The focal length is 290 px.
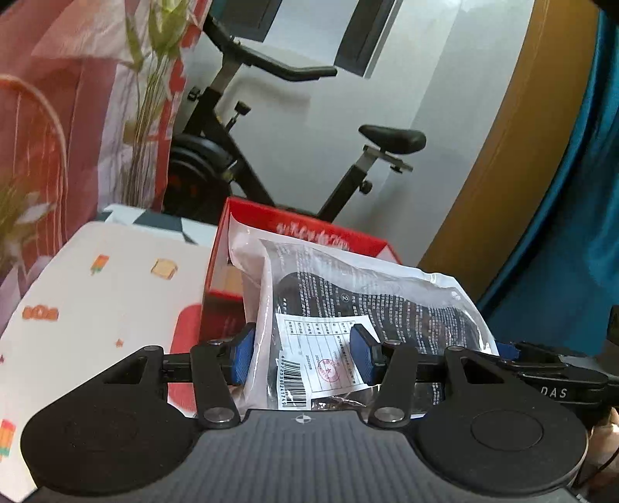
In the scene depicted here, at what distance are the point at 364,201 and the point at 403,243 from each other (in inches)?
15.32

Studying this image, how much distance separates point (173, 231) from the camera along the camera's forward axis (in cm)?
53.9

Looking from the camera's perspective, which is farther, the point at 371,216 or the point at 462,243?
the point at 371,216

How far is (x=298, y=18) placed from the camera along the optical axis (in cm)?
96.2

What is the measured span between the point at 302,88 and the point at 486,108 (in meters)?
0.725

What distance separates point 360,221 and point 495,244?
0.722 meters

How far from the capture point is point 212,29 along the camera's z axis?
24.04 inches

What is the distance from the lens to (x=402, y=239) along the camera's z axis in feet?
3.520

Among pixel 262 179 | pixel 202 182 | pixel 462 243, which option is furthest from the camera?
pixel 262 179

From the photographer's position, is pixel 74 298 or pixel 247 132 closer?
pixel 74 298

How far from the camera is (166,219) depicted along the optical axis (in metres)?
0.565

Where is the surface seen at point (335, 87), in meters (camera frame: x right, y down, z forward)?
(0.131, -0.730, 1.056)

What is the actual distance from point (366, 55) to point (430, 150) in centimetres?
57.2

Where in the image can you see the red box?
(310, 236)

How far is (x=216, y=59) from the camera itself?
0.904 metres

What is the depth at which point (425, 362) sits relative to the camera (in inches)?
3.50

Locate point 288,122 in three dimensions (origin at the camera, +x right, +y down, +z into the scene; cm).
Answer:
(-6.6, -58.4, 112.4)

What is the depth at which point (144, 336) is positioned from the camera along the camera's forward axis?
12.90 inches
